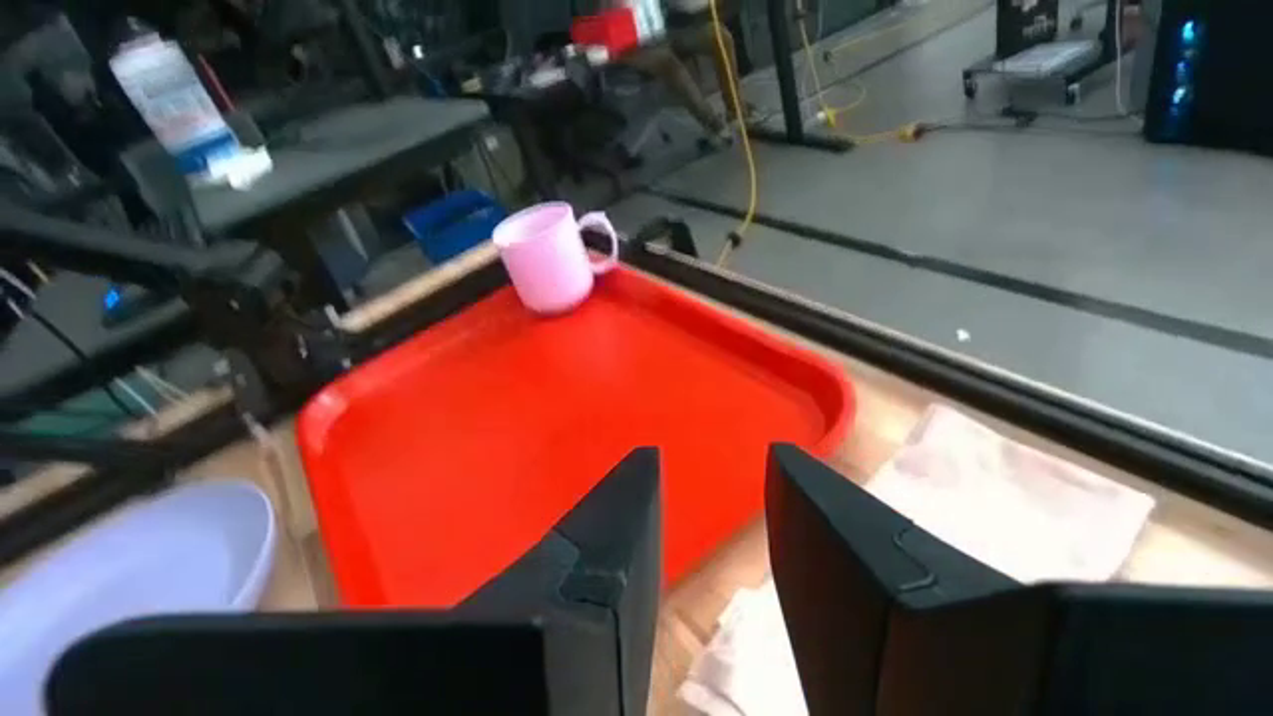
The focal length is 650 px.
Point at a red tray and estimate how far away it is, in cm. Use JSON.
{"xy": [462, 438], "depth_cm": 55.1}
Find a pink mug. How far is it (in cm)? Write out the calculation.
Position in the image: (549, 267)
Endpoints: (537, 205), (583, 297)
Apparent size = sqrt((583 - 537)^2 + (297 - 205)^2) = 103 px
Physical size ≈ 11.1 cm
Distance = focal length * physical size / apparent size = 650 * 11.1 / 103 = 70.0 cm
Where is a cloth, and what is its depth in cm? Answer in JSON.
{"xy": [1019, 508], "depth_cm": 34.6}
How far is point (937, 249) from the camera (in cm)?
215.5
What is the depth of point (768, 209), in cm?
274.2
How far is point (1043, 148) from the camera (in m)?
2.510
